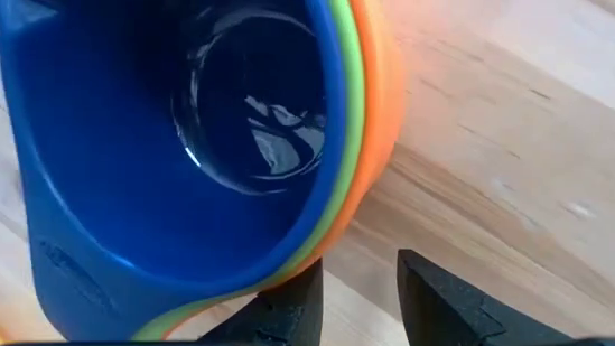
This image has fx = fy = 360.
> gripper axis vs the blue cup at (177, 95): inside 0.05 m?
A. No
B. Yes
A
> Going 0.057 m along the direction the fingers point: short of the blue cup still?
A. No
B. Yes
A
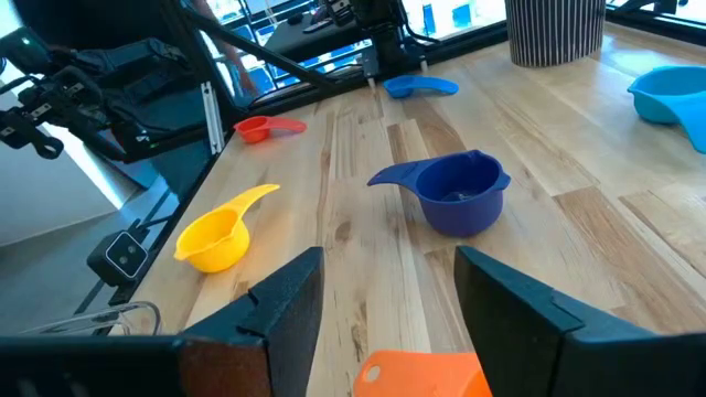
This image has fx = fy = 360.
> Going 0.1 m along the direction the fingers point: short of the blue measuring cup at (459, 181) still?
A. Yes
B. No
A
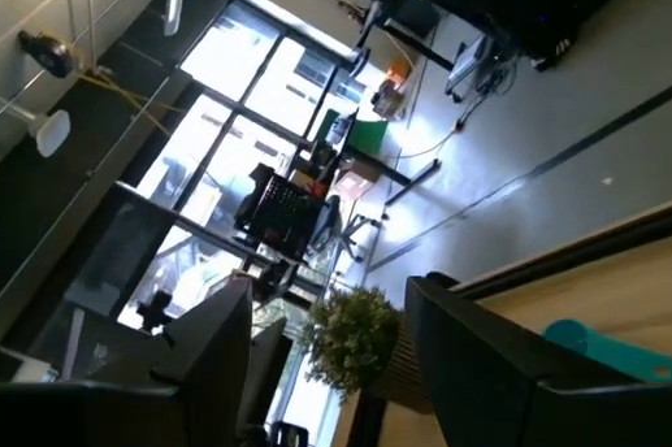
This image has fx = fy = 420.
> Going 0.4 m along the direction the fingers point: short of the blue measuring cup still?
A. Yes
B. No
B
